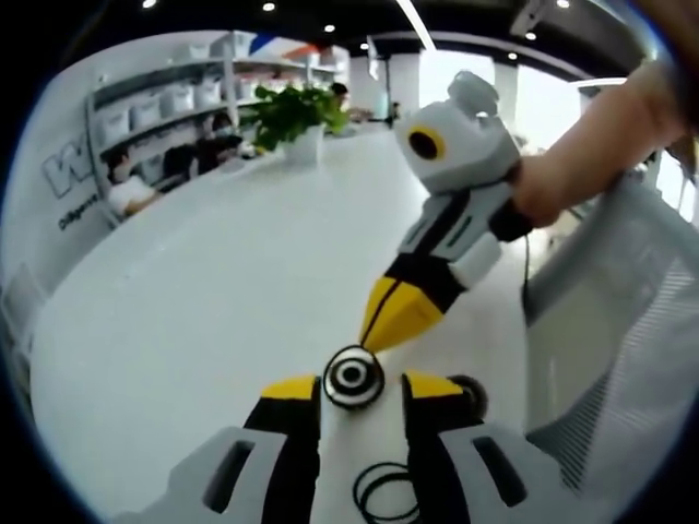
Is the wheel seen at (352, 377) more in the foreground than the point at (192, 296)? Answer: yes
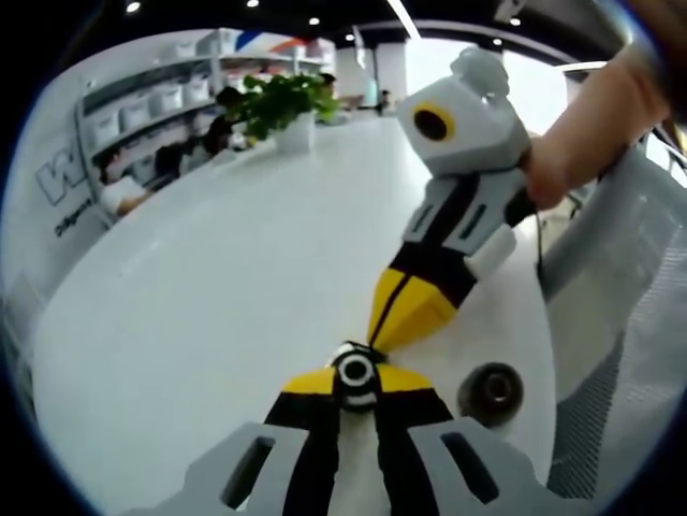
Is the metal wheel seen at (356, 368) more in the foreground than the point at (398, 91)? Answer: yes
